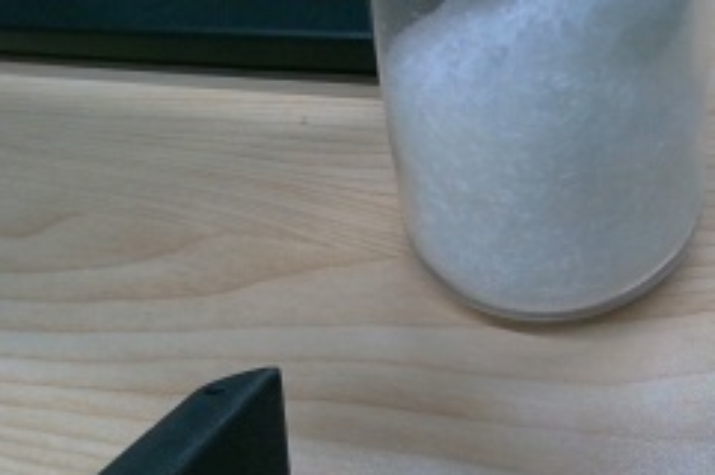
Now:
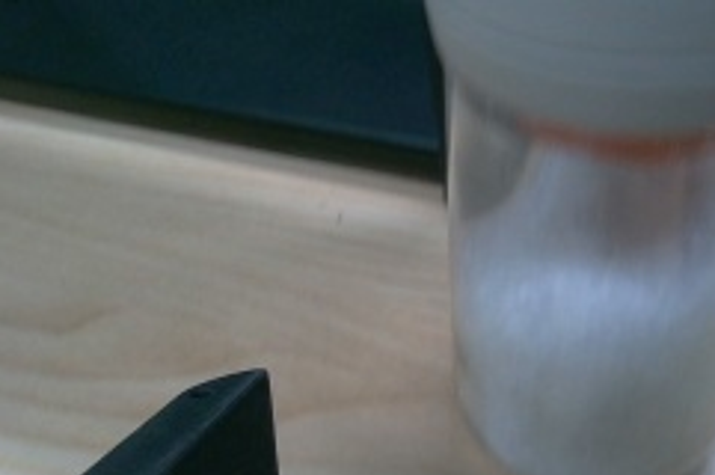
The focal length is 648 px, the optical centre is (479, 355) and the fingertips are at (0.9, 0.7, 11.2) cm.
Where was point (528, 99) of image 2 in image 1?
out of view
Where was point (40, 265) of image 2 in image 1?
[7, 184]
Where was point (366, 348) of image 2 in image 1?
[324, 223]
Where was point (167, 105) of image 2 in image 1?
[139, 37]
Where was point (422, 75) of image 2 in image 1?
out of view
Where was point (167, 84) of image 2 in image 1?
[139, 19]
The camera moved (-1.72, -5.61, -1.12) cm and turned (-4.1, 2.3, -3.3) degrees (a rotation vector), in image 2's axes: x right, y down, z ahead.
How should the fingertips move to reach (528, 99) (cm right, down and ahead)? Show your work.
Same point in image 1: out of view, so can't triangulate
Depth by eye ≈ 10.3 cm
Right of the camera = (x − centre x) × depth ÷ focal length = (528 − 479) × 10.3 ÷ 648 = 0.8 cm
Down from the camera = (y − centre y) × depth ÷ focal length = (99 − 355) × 10.3 ÷ 648 = -4.1 cm
Offset = (right, down, depth) − fingertips = (0.8, -4.1, 10.3) − (0.9, 0.7, 11.2) = (-0.1, -4.8, -0.9) cm
Between the fingers? no
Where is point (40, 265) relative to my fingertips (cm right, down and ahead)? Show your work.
Same point in image 1: (7, 184)
Lens distortion: small
With the camera's turn undone = (7, 184) rotated by (4.1, -2.3, 3.3) degrees = (-33, 98)
Parallax in y = 98 − 265 = -167 px
Pixels from centre = 98 − 355 = -257 px
Depth = (focal length × move down − pixels from centre × move ahead) ÷ parallax = (648 × (-5.61) − (-257) × (-1.12)) ÷ (-167) = (-3635.28 − 287.84) ÷ (-167) = -3923.12 ÷ (-167) = 23.5 cm
Right of the camera ≈ -16.1 cm
Down from the camera ≈ -3.3 cm
Offset = (right, down, depth) − fingertips = (-16.1, -3.3, 23.5) − (0.9, 0.7, 11.2) = (-17.0, -4.0, 12.3) cm
Between the fingers? no
